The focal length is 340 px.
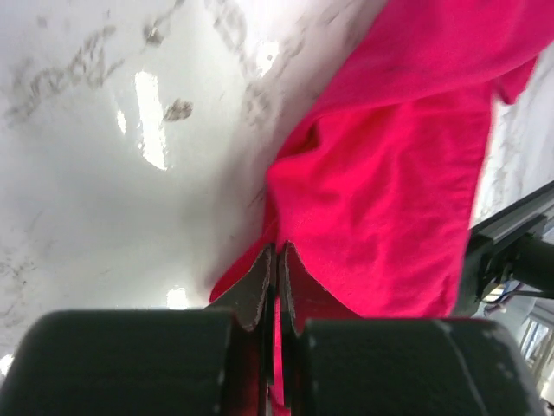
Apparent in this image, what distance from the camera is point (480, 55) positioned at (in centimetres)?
15.5

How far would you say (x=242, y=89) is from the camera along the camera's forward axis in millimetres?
135

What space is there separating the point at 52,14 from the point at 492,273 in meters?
0.476

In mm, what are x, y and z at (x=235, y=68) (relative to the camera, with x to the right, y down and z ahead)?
(-18, -54, 130)

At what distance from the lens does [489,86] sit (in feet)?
0.626

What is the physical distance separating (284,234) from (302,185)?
0.026 metres

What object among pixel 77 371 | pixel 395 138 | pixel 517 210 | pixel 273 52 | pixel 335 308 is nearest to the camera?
pixel 77 371

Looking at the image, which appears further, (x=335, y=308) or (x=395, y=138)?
(x=395, y=138)

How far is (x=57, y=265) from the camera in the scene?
0.114 metres

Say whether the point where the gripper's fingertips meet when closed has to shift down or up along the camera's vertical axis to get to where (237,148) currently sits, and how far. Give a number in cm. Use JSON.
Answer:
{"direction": "up", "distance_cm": 4.4}

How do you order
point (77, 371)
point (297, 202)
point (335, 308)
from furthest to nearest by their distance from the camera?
point (297, 202) > point (335, 308) > point (77, 371)

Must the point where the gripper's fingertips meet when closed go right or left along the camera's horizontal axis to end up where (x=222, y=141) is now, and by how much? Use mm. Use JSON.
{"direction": "left", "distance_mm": 22}

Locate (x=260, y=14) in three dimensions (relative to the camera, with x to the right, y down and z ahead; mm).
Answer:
(-8, -74, 128)

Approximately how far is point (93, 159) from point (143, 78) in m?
0.031

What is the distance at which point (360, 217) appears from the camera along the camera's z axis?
7.34 inches

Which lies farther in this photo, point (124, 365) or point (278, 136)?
point (278, 136)

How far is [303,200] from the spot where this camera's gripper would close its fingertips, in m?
0.028

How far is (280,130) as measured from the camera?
0.153 m

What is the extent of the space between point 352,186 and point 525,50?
107 millimetres

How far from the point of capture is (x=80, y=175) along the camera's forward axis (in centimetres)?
10.9

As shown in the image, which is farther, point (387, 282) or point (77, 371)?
point (387, 282)

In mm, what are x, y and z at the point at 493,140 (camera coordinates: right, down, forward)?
(194, -63, 307)

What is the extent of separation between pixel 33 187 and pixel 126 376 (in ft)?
0.320

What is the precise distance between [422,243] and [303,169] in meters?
0.096

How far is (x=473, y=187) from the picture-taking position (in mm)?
201

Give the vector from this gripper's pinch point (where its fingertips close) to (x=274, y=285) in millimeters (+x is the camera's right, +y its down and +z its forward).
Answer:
(0, 4, -51)

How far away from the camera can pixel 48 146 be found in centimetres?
10.1
